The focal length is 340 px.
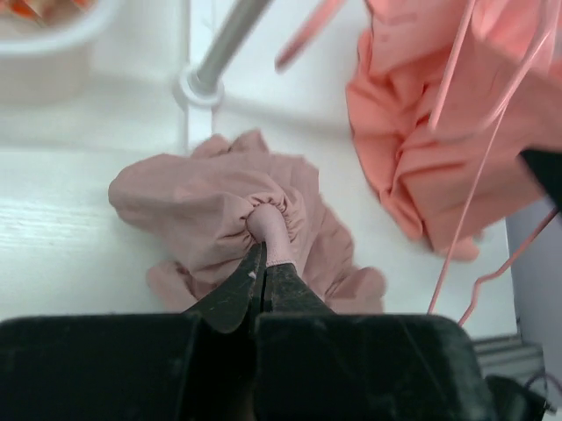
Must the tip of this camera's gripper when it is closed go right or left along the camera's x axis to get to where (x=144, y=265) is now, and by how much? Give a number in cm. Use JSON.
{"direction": "left", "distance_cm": 14.9}

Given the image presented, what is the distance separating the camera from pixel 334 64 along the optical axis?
572 millimetres

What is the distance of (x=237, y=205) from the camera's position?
0.153m

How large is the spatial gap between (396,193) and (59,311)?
468 millimetres

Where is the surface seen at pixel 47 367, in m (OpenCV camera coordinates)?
(-0.022, 0.014, 0.032)

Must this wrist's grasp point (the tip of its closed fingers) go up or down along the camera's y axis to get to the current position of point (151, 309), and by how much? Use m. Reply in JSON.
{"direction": "down", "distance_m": 0.087}

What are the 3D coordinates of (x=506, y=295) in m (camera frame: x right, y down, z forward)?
(0.449, 0.161, 0.685)

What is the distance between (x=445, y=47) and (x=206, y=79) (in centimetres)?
35.5

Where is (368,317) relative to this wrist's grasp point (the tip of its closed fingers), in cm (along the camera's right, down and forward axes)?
(1.4, -0.6, -11.5)

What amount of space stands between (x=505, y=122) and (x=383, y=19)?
1.006 ft

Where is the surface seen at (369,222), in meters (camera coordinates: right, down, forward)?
(0.136, 0.011, 0.547)

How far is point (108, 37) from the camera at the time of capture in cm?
40.3

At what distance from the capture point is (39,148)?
0.352m

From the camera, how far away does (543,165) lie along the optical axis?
275 millimetres

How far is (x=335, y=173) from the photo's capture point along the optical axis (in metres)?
0.533

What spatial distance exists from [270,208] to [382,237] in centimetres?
43.5

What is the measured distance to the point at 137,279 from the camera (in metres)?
0.374

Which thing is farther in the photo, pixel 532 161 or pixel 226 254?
pixel 532 161

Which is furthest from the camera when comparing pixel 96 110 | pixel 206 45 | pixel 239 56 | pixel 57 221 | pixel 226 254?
pixel 239 56

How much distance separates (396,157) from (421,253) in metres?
0.170

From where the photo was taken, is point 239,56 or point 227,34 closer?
point 227,34

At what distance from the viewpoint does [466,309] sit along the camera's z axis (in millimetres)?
620

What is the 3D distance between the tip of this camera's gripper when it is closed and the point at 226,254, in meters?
0.025

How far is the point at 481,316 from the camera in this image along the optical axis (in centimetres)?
63.6

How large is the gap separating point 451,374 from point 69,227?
0.400 m

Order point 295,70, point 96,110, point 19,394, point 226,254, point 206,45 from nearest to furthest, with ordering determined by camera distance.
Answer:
point 19,394, point 226,254, point 96,110, point 206,45, point 295,70

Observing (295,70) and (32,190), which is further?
(295,70)
